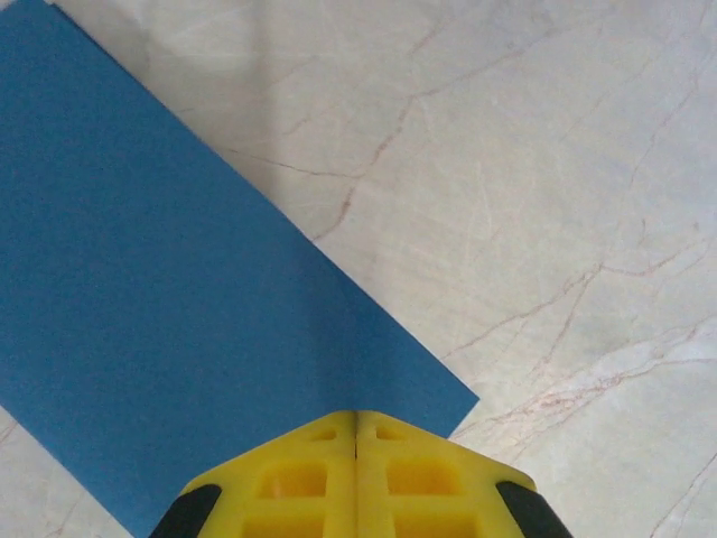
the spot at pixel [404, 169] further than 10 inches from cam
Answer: no
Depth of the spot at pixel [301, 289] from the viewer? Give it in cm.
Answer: ~13.8 centimetres
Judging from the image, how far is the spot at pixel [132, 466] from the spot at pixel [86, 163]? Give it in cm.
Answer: ~9.4 centimetres
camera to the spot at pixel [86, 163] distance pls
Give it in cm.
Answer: ~13.8 centimetres
